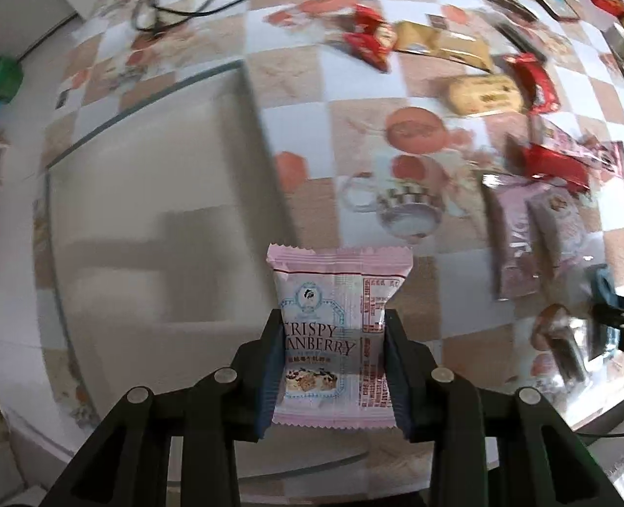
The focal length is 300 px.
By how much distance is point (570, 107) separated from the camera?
7.90 inches

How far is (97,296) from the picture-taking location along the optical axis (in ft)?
0.697

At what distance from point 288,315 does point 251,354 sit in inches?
0.92

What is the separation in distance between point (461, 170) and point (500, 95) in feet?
0.278

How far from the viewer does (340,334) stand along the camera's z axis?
108 mm

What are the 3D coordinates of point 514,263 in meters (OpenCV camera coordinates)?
(0.158, 0.009, 0.199)

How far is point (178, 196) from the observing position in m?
0.214

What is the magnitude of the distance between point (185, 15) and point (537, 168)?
0.378 meters

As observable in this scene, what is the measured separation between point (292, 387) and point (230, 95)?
0.220 metres

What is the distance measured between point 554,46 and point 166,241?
0.461m

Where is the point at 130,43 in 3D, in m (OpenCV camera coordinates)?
(-0.212, -0.232, 0.233)

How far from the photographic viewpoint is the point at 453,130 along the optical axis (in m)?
0.208

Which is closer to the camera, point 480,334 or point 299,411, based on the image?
point 299,411

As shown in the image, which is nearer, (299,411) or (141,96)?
(299,411)

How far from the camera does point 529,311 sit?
0.645 feet

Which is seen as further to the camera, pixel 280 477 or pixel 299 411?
pixel 280 477

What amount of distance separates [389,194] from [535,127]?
16.1cm

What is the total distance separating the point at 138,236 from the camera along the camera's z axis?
0.700 ft

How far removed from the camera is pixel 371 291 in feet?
0.358

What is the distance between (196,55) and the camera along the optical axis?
0.736ft

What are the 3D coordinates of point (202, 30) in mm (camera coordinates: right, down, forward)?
(-114, -220, 226)
